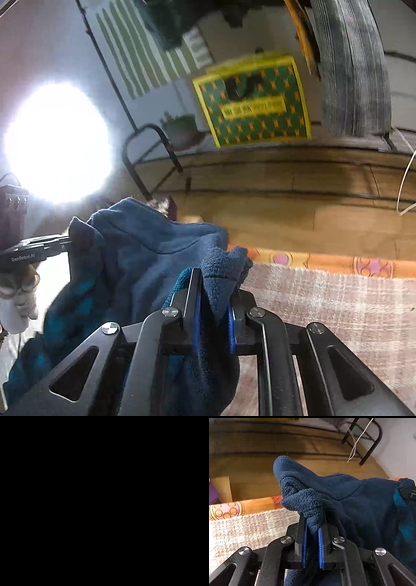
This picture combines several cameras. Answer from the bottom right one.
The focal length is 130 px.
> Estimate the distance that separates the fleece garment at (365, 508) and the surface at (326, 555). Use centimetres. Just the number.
15.5
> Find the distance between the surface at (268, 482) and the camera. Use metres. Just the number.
0.684
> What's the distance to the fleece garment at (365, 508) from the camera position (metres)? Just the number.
0.209
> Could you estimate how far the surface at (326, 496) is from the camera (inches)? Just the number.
7.4
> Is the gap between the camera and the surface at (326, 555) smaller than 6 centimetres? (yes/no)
no
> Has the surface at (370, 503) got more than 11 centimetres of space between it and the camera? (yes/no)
yes
